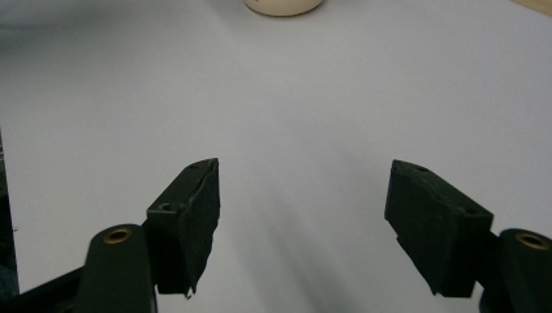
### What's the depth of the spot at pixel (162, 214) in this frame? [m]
About 0.068m

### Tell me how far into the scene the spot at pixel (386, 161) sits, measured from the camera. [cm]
About 19.5cm

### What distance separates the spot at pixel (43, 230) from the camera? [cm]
About 18.3cm

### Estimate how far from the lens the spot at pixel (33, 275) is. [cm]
About 16.7cm

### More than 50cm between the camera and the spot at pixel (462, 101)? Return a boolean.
False

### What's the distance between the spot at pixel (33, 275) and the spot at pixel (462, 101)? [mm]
About 317mm

